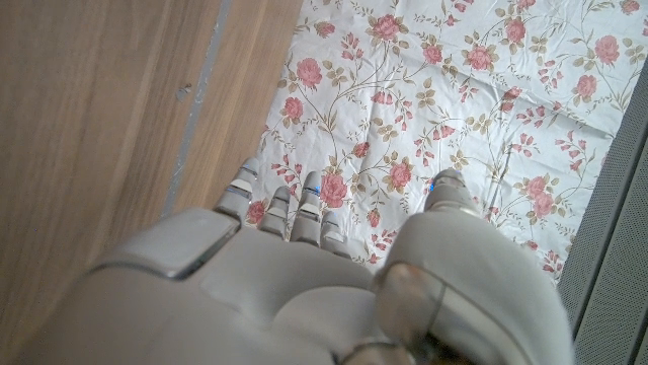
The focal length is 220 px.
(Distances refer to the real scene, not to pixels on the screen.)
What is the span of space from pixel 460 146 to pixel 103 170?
2.196 feet

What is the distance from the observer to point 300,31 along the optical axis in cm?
54.8

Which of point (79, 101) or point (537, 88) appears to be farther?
point (537, 88)

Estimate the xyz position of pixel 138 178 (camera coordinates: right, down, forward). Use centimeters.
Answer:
(-20.1, -1.1, 23.8)

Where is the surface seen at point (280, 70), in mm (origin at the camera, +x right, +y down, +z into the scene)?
(-114, -267, 542)

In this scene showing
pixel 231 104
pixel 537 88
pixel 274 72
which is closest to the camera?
pixel 231 104

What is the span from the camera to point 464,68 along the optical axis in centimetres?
55.5

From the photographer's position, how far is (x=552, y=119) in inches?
22.52

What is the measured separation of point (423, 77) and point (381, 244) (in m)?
0.408

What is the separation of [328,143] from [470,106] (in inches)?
14.66

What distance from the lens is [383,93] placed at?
0.568 meters

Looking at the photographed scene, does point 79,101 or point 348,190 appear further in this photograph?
point 348,190

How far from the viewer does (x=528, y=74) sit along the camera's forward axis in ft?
1.842

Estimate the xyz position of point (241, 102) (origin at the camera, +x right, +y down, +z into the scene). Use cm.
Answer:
(-15.6, -14.5, 40.3)

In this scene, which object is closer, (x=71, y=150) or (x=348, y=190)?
(x=71, y=150)

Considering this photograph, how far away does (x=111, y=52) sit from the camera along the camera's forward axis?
0.177 meters

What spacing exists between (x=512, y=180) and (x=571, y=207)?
0.169 m

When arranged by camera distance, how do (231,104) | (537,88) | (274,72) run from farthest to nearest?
(537,88) > (274,72) > (231,104)

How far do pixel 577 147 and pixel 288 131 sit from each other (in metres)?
0.746

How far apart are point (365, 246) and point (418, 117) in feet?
1.116

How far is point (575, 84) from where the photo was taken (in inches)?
22.15

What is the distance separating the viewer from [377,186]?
0.584 meters

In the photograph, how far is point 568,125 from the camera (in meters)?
0.573
